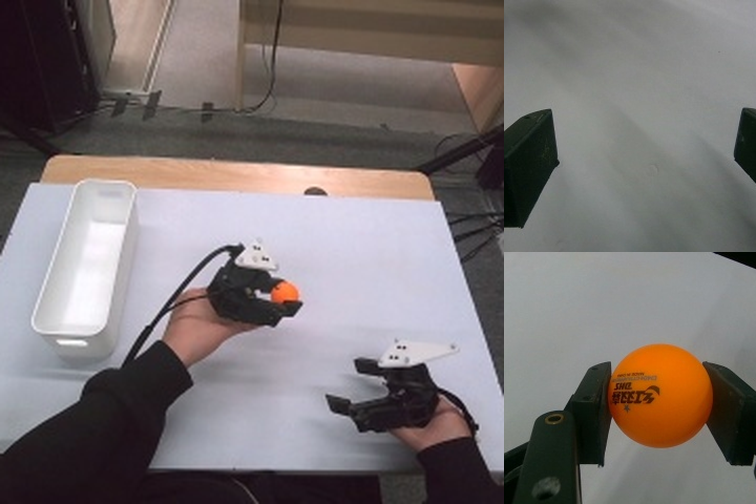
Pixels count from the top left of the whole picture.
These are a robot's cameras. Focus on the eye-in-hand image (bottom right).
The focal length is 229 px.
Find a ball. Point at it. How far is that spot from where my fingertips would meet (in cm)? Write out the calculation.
Where the fingertips would meet: pixel (653, 382), depth ~ 11.2 cm
Ball: pixel (661, 396), depth ~ 8.2 cm
Forward = object depth - fingertip depth = 8.2 - 11.2 = -3.0 cm
Right of the fingertips ~ 0.0 cm
Down from the fingertips ~ 0.5 cm
Straight-line distance = sqrt(forward**2 + right**2 + down**2) = sqrt((-3.0)**2 + 0.0**2 + 0.5**2) = 3.0 cm
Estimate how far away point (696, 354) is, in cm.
23.0
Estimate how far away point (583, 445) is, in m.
0.079
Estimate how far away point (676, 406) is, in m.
0.082
